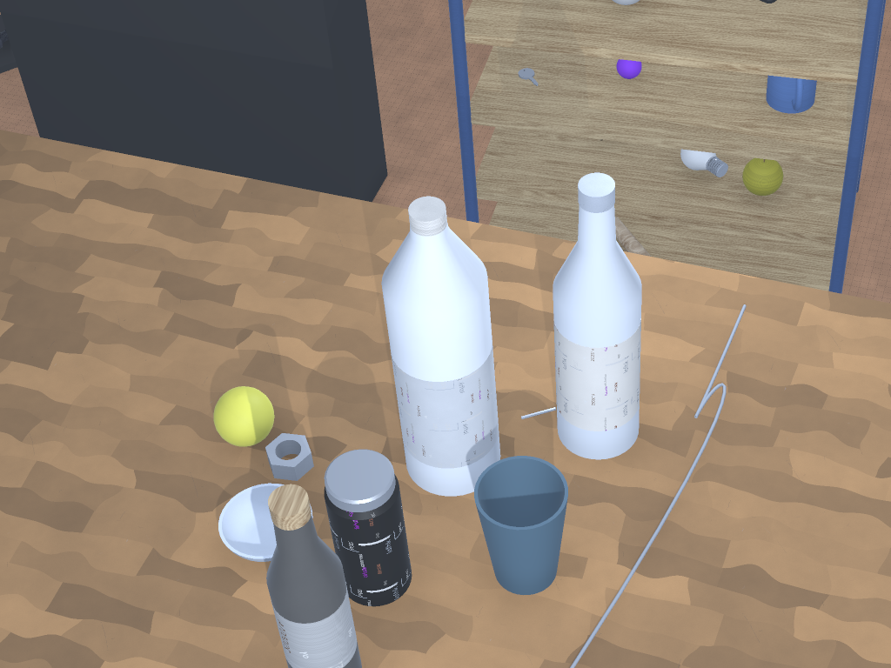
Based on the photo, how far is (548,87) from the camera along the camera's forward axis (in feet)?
8.581

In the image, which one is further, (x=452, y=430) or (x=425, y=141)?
(x=425, y=141)

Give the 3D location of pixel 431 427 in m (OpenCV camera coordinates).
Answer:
(-0.012, 0.081, 1.437)

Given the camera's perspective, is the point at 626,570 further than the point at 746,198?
No

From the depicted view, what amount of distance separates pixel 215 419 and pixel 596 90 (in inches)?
49.01

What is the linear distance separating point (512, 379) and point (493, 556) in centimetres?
24.9

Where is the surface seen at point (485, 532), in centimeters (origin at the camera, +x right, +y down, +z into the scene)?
(3.4, 16.5, 137.4)

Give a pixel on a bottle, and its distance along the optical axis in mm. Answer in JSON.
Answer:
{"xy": [441, 354], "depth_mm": 1368}

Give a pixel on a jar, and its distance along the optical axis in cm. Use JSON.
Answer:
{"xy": [368, 526], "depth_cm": 133.8}

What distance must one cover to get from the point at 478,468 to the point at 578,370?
0.132 meters

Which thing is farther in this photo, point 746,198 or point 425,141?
point 425,141

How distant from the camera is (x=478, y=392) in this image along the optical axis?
4.658 feet

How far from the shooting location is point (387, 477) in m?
1.334

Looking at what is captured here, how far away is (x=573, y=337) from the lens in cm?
141.5

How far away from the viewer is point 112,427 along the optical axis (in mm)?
1591

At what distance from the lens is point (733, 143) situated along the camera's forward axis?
8.168ft

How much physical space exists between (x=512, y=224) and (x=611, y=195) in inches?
60.47

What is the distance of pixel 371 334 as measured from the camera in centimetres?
165.3

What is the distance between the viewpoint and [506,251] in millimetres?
1723
